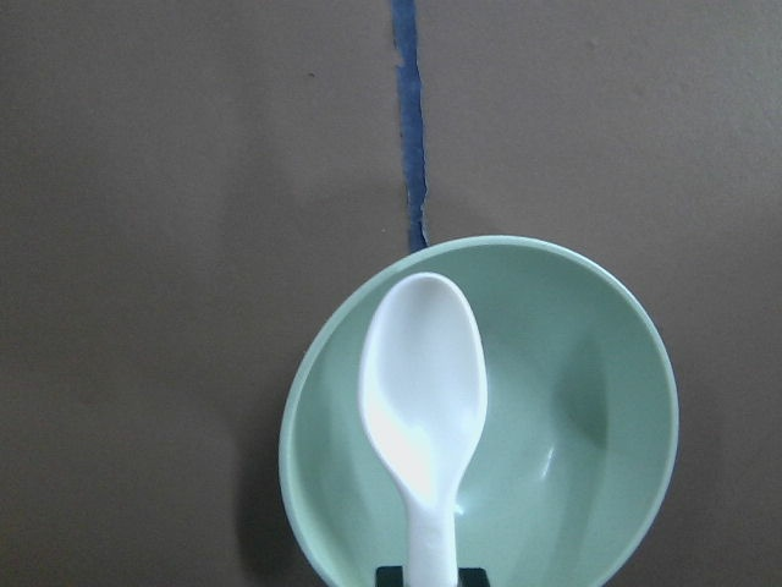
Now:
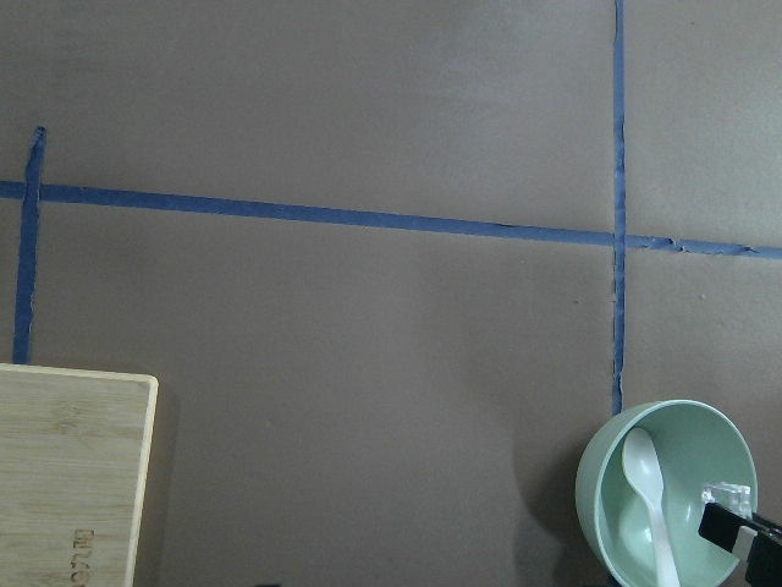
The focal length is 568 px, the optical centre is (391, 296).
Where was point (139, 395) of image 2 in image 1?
out of view
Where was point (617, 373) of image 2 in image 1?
[417, 211]
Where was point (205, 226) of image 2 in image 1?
out of view
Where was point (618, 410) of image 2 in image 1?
hidden
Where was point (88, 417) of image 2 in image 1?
out of view
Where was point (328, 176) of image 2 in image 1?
out of view
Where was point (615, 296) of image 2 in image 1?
[395, 59]
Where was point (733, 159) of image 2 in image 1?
out of view
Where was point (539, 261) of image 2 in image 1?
out of view
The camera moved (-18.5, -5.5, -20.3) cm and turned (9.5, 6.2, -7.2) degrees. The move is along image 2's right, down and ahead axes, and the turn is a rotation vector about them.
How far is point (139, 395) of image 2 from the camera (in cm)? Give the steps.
Same point in image 1: out of view, so can't triangulate
Depth: about 32.6 cm
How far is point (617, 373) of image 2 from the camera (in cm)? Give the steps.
Same point in image 1: (417, 211)
Lens distortion: small
Corrected for the turn = (417, 211) rotated by (-9.5, -6.2, 7.2) degrees = (360, 306)
Disparity in x = 360 - 617 = -257 px
Pixels from centre = 360 - 391 = -31 px
Depth = (focal length * move right - pixels from centre * move ahead) / disparity = (568 * (-18.5) - (-31) * (-20.3)) / (-257) = (-10508 - 629.3) / (-257) = -11137.3 / (-257) = 43.3 cm
